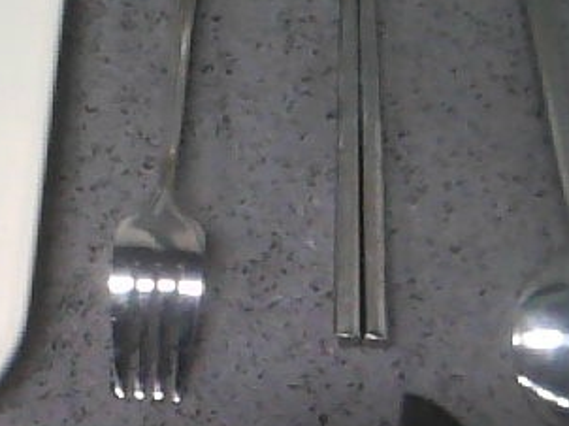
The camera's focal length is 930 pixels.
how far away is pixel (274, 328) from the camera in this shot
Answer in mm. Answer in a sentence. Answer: It's about 243 mm away.
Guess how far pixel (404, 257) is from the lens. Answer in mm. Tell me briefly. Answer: Around 255 mm.
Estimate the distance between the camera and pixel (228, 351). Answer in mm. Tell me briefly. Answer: Around 239 mm.
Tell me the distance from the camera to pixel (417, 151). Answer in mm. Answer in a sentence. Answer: The depth is 271 mm.
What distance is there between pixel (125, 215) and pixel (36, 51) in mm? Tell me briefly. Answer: 60 mm
